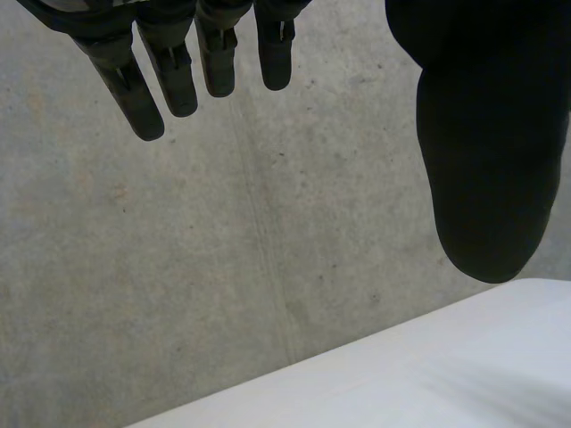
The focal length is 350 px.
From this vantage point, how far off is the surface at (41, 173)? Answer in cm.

60.4 cm

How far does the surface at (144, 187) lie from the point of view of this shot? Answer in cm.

65.3 cm

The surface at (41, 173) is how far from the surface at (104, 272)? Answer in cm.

20.3 cm

